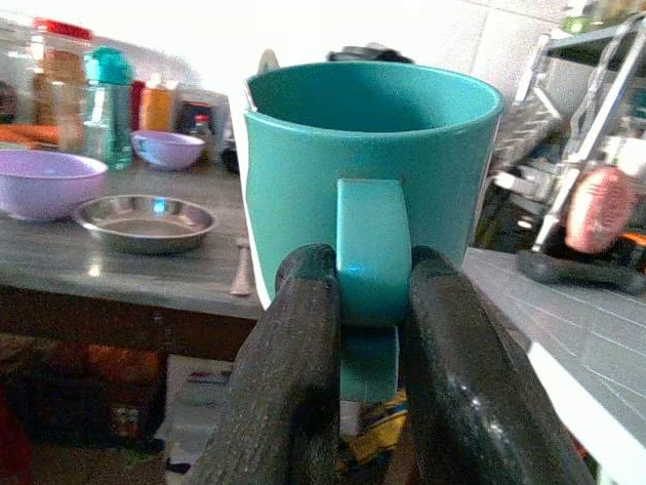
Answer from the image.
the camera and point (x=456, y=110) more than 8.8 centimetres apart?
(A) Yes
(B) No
A
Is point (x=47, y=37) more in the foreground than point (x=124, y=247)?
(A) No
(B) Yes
A
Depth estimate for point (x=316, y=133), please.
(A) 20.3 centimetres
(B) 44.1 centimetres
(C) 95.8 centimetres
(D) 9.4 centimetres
D
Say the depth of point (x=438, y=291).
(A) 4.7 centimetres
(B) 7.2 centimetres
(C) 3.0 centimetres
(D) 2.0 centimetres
B
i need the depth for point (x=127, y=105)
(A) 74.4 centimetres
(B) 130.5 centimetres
A
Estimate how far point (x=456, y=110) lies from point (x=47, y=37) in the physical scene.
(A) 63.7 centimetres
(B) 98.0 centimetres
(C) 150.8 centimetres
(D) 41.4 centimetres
B
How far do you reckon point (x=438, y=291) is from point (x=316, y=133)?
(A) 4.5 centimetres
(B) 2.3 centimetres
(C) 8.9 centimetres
A
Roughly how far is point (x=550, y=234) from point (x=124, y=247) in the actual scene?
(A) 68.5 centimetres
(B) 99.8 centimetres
A
